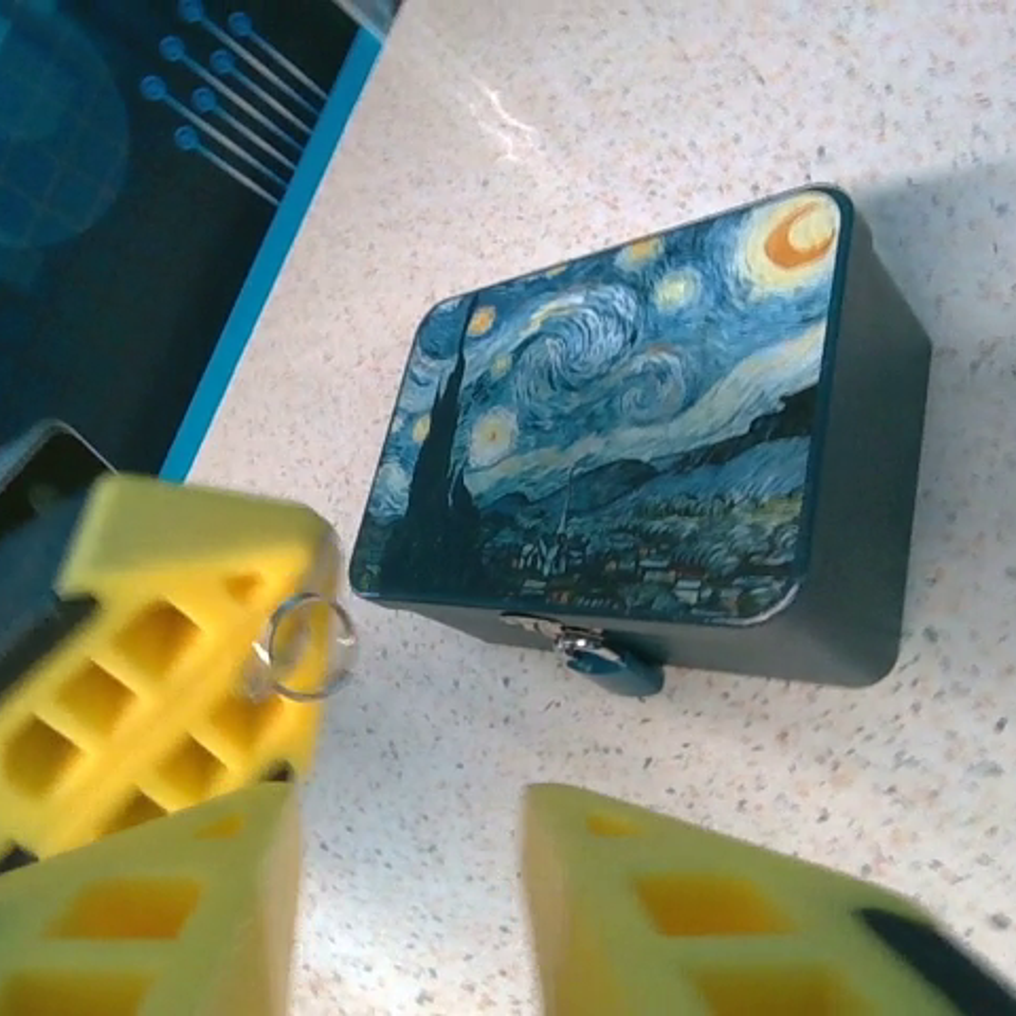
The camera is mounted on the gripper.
[request] Measure the width of the starry-night box from the image. A rough figure will do. Spell it out.
[reply] eighteen centimetres
[request] Estimate the camera's range to the starry-night box. A rough figure will do. Spell it out.
[reply] twenty-four centimetres
